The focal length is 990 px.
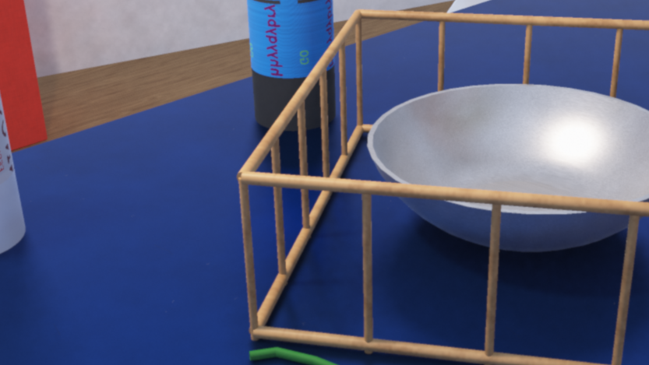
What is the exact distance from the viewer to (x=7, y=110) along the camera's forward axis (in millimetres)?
2298

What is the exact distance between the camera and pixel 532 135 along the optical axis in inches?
25.03

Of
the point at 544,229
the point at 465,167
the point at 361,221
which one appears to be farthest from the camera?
the point at 465,167

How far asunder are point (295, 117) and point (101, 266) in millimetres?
208

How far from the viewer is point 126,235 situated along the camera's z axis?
0.579 m

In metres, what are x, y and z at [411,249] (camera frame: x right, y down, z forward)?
(0.049, 0.037, 0.554)

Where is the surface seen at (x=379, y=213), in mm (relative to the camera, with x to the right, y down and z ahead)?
(33, 19, 593)

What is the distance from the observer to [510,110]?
0.641 meters

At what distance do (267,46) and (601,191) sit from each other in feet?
0.805

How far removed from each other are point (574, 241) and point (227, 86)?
366mm

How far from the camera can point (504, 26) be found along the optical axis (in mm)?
909

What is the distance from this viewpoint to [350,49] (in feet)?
2.841

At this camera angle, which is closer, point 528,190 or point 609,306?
point 609,306

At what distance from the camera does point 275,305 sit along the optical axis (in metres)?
0.508

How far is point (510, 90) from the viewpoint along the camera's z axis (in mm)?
641

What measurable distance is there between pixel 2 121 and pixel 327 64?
0.185m

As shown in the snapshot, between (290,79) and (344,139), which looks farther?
(290,79)
